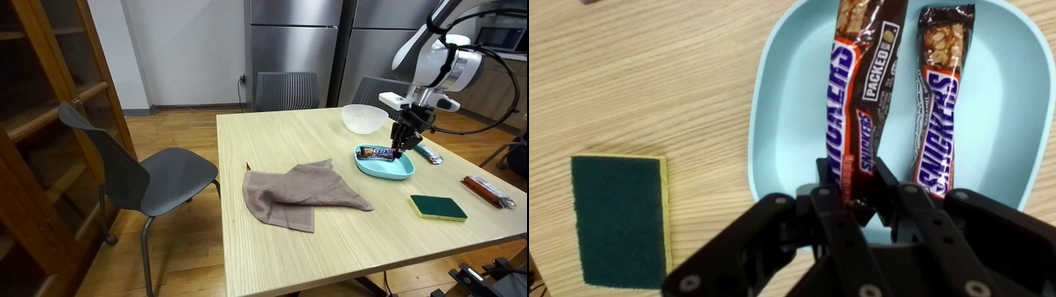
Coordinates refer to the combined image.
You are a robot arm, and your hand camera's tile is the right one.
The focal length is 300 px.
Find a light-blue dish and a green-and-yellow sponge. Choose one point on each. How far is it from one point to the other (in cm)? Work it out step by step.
Light-blue dish: pixel (801, 110), depth ≈ 22.6 cm
Green-and-yellow sponge: pixel (620, 222), depth ≈ 23.6 cm
Difference across the image ≈ 16.6 cm
Depth difference = 23.6 − 22.6 = 1.0 cm
Distance = √(difference across the image² + depth difference²) = √(16.6² + 1.0²) = 16.6 cm
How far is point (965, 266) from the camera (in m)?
0.076
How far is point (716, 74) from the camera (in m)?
0.227
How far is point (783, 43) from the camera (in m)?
0.203
